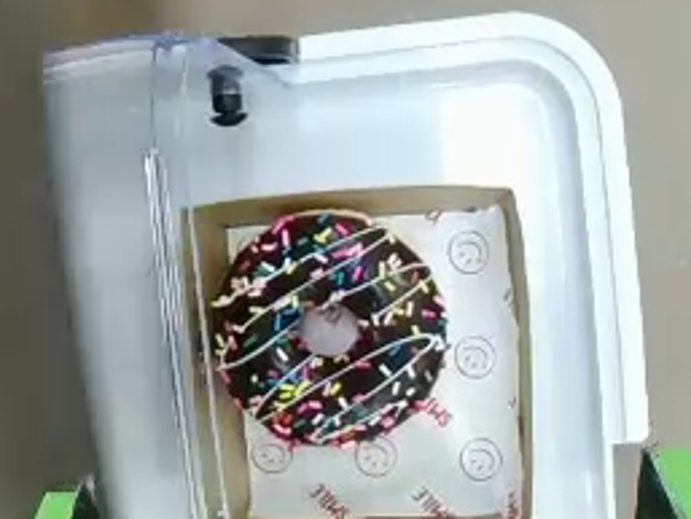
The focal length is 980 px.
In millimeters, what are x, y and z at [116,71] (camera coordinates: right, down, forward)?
(-98, -79, 402)

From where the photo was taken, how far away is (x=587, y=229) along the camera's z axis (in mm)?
385

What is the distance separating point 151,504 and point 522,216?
206mm

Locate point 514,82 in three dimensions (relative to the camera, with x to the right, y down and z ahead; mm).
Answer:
(69, -72, 386)

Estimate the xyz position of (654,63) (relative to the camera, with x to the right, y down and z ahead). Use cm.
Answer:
(13.4, -8.3, 39.9)

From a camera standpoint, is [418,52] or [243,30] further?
[243,30]

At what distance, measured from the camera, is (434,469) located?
0.40 m

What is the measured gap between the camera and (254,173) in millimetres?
400

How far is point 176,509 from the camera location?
421mm

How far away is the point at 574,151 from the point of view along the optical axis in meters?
0.39

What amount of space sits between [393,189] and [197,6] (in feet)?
0.40

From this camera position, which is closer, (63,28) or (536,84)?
(536,84)

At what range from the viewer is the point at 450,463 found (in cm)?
39.9

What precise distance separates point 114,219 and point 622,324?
217mm

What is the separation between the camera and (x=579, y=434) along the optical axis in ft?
1.31

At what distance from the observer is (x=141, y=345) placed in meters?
0.41

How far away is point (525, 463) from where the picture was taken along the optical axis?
0.39 metres

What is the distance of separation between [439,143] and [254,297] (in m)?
0.10

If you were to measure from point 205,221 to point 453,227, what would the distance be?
9.9cm

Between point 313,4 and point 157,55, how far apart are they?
0.07m
